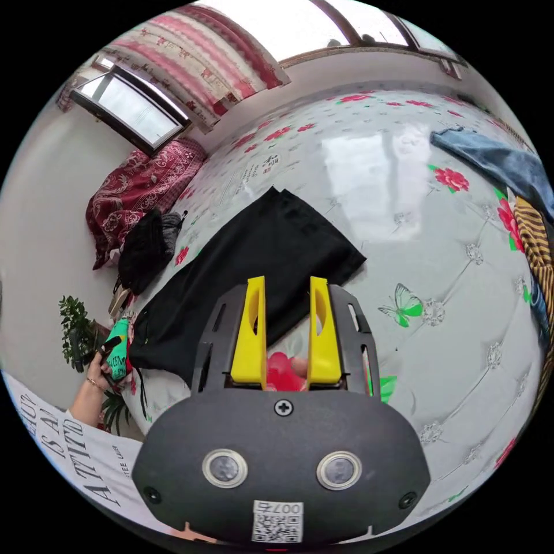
Pixel <313, 268> sits 28.6 cm from the camera.
Between pixel <320, 197> and pixel <212, 274>, the nearer to the camera turns out to be pixel <320, 197>.
Given pixel <180, 193> and pixel <416, 250>, the farther one from the lens is pixel <180, 193>.
Pixel <312, 147> is farther from the camera than pixel <403, 318> by 30.1 cm.
The direct distance between pixel <416, 250> and pixel <180, 193> works out to 176.2 cm.
